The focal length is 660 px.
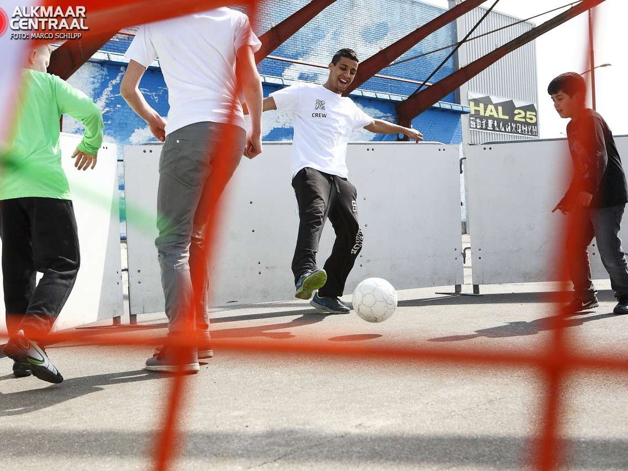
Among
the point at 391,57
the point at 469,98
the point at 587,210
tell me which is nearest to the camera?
the point at 587,210

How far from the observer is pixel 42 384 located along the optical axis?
2.19 metres

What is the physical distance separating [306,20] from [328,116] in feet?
25.7

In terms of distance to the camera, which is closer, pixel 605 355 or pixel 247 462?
pixel 247 462

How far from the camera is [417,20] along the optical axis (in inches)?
639

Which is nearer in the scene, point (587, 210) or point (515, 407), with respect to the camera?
point (515, 407)

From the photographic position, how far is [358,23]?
15340mm

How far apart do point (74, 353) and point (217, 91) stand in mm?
1302

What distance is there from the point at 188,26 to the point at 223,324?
1721 millimetres

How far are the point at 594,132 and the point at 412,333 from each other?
1254 millimetres

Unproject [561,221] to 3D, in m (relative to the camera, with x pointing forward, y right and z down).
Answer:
(4.54, 1.71, -0.09)

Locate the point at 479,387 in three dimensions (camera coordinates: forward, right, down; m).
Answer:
(1.87, 0.47, 0.43)

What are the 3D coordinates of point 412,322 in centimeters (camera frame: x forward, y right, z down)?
(332, 50, 44)

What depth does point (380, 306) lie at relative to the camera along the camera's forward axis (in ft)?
9.80

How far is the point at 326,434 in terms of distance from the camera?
4.91 ft

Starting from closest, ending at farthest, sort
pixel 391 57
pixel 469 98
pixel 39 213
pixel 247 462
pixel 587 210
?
1. pixel 247 462
2. pixel 39 213
3. pixel 587 210
4. pixel 391 57
5. pixel 469 98

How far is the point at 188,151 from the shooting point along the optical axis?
7.18 ft

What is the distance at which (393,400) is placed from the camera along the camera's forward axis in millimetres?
1769

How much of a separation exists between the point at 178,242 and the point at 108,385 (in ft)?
1.65

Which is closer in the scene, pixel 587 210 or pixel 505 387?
pixel 505 387

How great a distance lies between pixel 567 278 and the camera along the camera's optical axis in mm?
2416

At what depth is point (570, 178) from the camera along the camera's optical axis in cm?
364

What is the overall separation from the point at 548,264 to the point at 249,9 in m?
2.82
